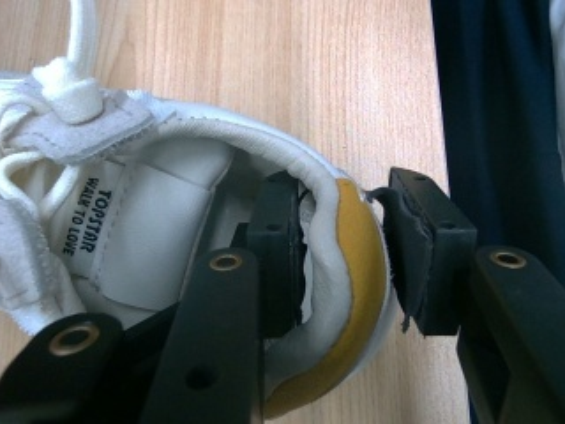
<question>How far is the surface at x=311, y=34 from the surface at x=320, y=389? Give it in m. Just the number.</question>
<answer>0.128</answer>
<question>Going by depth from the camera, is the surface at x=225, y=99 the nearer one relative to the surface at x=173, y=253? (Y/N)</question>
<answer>N.</answer>
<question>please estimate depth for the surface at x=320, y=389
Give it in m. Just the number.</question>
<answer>0.086</answer>
